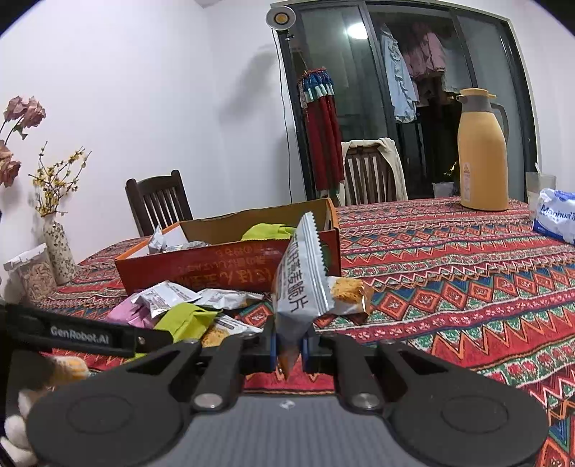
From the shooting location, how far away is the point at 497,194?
48.8 cm

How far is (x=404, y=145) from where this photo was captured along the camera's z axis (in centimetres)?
285.8

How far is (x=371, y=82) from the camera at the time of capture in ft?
5.690

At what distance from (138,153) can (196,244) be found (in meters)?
0.894

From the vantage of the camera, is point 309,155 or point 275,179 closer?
point 309,155

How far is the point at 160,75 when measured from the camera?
3.598 ft

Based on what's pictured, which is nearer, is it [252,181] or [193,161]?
[193,161]

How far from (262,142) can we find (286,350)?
2.032 meters

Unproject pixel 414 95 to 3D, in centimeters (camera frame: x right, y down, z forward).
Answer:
(126.1, -164.9, 209.1)

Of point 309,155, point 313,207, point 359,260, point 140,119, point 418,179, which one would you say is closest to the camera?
point 359,260

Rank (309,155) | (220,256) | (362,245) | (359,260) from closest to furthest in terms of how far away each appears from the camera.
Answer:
1. (220,256)
2. (359,260)
3. (362,245)
4. (309,155)

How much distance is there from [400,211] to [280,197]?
1.517 m

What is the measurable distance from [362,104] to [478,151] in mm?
1677

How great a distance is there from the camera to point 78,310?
353 millimetres

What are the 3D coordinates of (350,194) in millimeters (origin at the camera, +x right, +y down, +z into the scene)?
(399, -414, 1653)

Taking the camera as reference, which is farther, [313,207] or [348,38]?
[348,38]

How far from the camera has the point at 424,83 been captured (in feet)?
7.659

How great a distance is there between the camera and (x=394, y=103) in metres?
1.994

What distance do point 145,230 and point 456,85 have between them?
10.412ft

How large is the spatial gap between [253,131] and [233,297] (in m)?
1.900

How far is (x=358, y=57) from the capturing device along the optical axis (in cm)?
167.1

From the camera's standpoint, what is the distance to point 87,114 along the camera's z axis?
0.671 meters

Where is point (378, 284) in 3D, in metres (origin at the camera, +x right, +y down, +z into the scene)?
(0.107, 0.030, 0.306)
